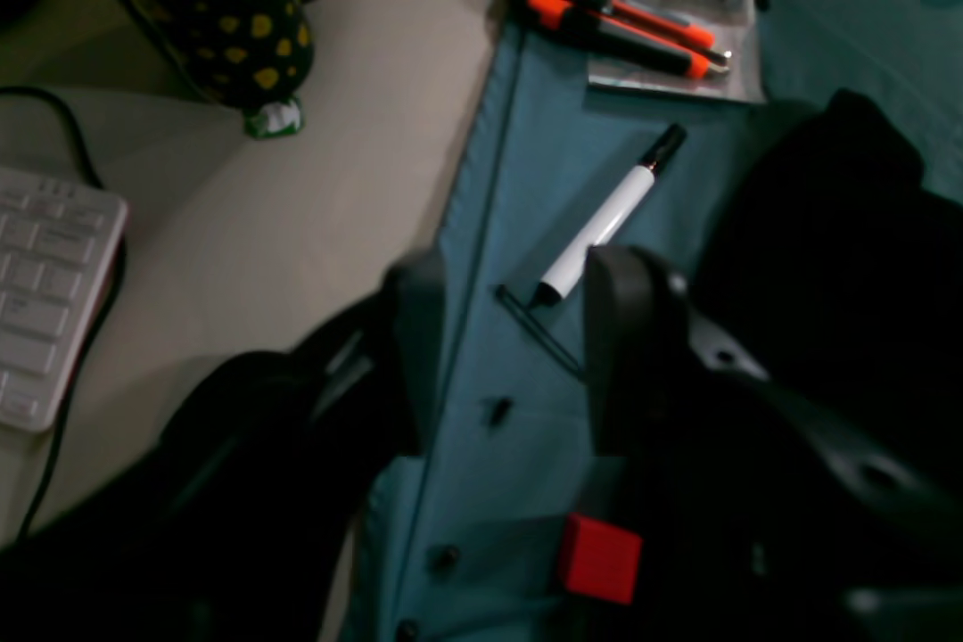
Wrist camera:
Looking at the picture, what's the actual width of the red block? Tell me briefly.
=> Maybe 3.6 cm.
distance camera the red block
Tell me briefly.
=> It's 22.2 cm away.
